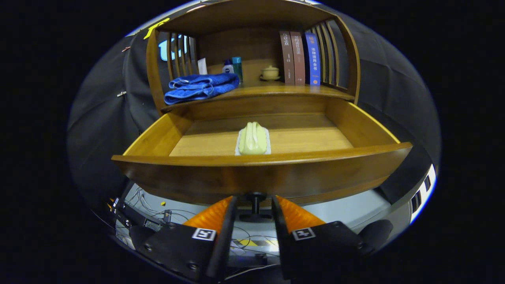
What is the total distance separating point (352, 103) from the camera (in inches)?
9.86

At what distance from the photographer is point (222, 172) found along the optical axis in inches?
4.60

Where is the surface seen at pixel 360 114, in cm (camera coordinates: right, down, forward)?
(24.2, -8.7, 21.3)

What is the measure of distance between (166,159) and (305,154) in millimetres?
146

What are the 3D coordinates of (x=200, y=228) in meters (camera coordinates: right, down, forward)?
(-0.038, 0.065, 0.066)

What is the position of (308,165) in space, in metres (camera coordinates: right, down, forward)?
(0.048, 0.019, 0.109)

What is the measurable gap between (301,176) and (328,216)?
0.557 meters

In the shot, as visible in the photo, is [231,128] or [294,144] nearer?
[294,144]

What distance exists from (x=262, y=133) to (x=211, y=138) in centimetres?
15.5

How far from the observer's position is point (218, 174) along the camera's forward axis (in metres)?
0.120

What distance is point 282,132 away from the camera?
1.095 feet

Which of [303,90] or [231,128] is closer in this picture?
[303,90]

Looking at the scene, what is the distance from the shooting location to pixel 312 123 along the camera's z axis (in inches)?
14.09

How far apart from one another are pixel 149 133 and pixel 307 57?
1.772ft

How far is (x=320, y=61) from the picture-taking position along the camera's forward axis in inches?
12.02

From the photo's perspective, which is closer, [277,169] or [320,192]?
[277,169]

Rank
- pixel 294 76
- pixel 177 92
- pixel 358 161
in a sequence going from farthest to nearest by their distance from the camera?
pixel 294 76
pixel 177 92
pixel 358 161

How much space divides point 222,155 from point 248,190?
0.166 metres

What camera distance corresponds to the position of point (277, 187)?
5.25 inches

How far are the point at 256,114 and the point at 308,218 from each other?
0.382m

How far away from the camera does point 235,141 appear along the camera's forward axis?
1.048 ft

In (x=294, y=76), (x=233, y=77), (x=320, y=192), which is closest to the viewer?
(x=320, y=192)

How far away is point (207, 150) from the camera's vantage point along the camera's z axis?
0.990 feet
